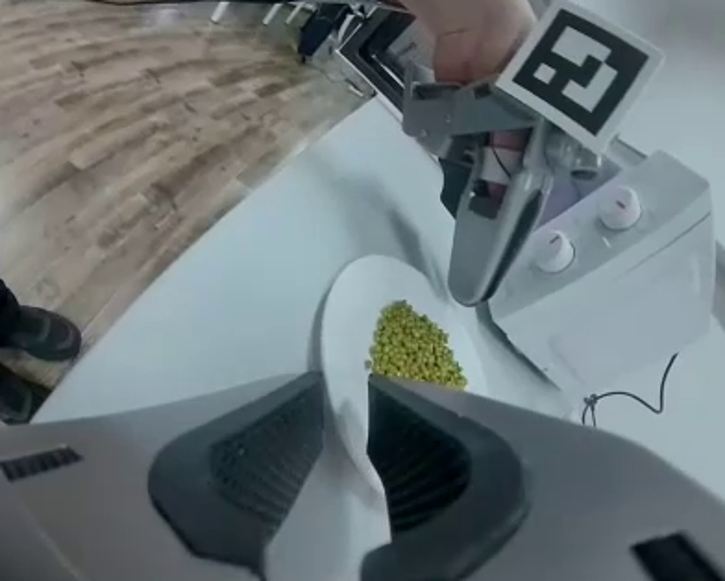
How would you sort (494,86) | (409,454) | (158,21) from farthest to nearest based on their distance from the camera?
(158,21) → (494,86) → (409,454)

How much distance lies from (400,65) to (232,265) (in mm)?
565

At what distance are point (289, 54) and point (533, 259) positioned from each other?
3539mm

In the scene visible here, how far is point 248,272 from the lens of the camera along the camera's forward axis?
13.4 centimetres

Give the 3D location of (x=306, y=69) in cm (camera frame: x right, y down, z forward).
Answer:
(-63.9, -250.7, 253.6)

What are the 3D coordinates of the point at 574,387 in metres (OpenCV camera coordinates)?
(0.321, 0.159, 0.372)

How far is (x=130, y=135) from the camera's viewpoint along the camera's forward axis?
79.9 cm

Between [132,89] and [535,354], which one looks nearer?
[535,354]

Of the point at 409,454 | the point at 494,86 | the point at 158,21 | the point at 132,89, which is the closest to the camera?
the point at 409,454

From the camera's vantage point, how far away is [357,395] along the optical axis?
0.450 feet

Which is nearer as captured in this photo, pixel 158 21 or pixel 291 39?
pixel 158 21

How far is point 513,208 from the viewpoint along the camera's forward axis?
0.485 ft

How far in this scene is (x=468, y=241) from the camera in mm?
177

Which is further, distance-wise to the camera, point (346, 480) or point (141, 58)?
point (141, 58)

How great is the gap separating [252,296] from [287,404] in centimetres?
6.0

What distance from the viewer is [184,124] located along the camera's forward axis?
1030mm

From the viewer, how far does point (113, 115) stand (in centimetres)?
75.3

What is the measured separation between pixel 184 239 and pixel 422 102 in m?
0.980

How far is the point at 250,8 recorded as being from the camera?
2.339 m

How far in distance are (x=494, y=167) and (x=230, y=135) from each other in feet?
5.023

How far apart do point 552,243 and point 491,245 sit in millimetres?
126

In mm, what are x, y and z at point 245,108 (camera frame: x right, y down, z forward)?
(-742, -1124, 1426)

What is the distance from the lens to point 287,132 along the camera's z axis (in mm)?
1668
